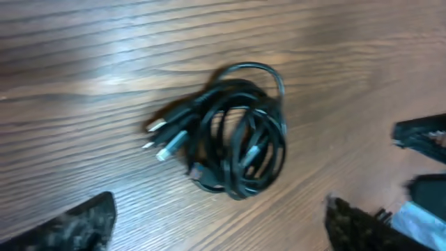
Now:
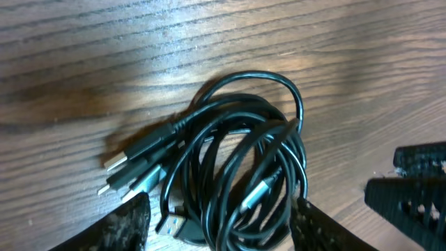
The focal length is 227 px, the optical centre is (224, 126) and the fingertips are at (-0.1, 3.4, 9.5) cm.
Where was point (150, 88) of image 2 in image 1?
[176, 73]
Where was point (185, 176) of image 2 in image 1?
[204, 137]
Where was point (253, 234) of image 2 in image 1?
[252, 180]
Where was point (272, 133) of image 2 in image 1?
[262, 108]
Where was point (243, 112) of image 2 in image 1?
[242, 93]
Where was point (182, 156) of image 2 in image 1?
[203, 122]
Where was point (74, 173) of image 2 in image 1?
[121, 135]
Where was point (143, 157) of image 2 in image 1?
[175, 122]
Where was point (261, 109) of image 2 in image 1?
[254, 90]
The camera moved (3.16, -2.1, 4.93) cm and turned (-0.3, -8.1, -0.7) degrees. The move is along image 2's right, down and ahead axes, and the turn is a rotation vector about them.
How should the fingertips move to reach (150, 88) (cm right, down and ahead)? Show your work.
Match in image 1: (176, 73)
Lens distortion: small
With the camera's turn undone = (176, 73) rotated by (0.3, 8.1, 0.7) degrees = (209, 72)
Disparity in x = 209 − 150 = 59 px
Pixels from centre = 209 − 224 = -15 px
Depth = (focal length × move right − pixels from centre × move ahead) ÷ disparity = (227 × 3.16 − (-15) × 4.93) ÷ 59 = (717.32 − (-73.95)) ÷ 59 = 791.27 ÷ 59 = 13.4 cm
Right of the camera = (x − centre x) × depth ÷ focal length = (150 − 224) × 13.4 ÷ 227 = -4.4 cm
Down from the camera = (y − centre y) × depth ÷ focal length = (88 − 126) × 13.4 ÷ 227 = -2.2 cm
Offset = (right, down, depth) − fingertips = (-4.4, -2.2, 13.4) − (-0.1, 3.4, 9.5) = (-4.3, -5.6, 3.9) cm
Between the fingers? no
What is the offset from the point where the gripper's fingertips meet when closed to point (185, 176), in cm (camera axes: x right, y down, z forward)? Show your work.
Match in image 1: (204, 137)
Lens distortion: small
With the camera's turn undone = (204, 137) rotated by (0.3, 8.1, 0.7) degrees = (236, 136)
Disparity in x = 236 − 185 = 51 px
Pixels from centre = 236 − 224 = 12 px
Depth = (focal length × move right − pixels from centre × move ahead) ÷ disparity = (227 × 3.16 − 12 × 4.93) ÷ 51 = (717.32 − 59.16) ÷ 51 = 658.16 ÷ 51 = 12.9 cm
Right of the camera = (x − centre x) × depth ÷ focal length = (185 − 224) × 12.9 ÷ 227 = -2.2 cm
Down from the camera = (y − centre y) × depth ÷ focal length = (176 − 126) × 12.9 ÷ 227 = 2.8 cm
Offset = (right, down, depth) − fingertips = (-2.2, 2.8, 12.9) − (-0.1, 3.4, 9.5) = (-2.1, -0.6, 3.4) cm
Between the fingers? no
